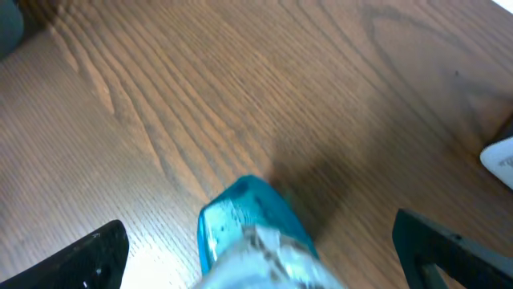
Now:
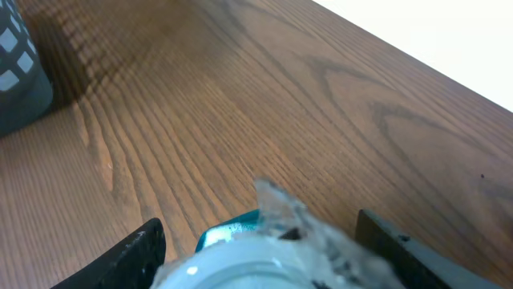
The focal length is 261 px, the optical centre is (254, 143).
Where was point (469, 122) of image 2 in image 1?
[455, 19]
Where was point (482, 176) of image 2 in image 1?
[456, 73]
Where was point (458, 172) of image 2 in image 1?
[435, 71]
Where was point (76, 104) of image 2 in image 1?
[52, 28]
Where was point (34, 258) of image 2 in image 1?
[62, 175]
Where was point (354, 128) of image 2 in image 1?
[341, 34]
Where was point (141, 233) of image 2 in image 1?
on the gripper
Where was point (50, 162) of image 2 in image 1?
[45, 91]
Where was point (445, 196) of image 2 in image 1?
[420, 94]
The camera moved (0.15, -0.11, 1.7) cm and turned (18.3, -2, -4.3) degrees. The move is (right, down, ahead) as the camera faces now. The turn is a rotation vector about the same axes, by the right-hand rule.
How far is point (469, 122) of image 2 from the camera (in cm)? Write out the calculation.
In image 1: (455, 19)
Lens distortion: small
With the camera's turn undone = (455, 19) rotated by (-18.3, 2, 4.3) degrees = (457, 123)
Disparity in x = 457 - 469 = -12 px
Pixels from centre = 457 - 254 = 203 px
Depth = (focal length × move right - pixels from centre × move ahead) / disparity = (261 × 0.15 - 203 × 1.7) / (-12) = (39.15 - 345.1) / (-12) = -305.95 / (-12) = 25.5 cm
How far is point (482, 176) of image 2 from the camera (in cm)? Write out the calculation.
In image 1: (456, 73)
Lens distortion: small
With the camera's turn undone = (456, 73) rotated by (-18.3, 2, 4.3) degrees = (467, 173)
Disparity in x = 467 - 482 = -15 px
Pixels from centre = 467 - 254 = 213 px
Depth = (focal length × move right - pixels from centre × move ahead) / disparity = (261 × 0.15 - 213 × 1.7) / (-15) = (39.15 - 362.1) / (-15) = -322.95 / (-15) = 21.5 cm
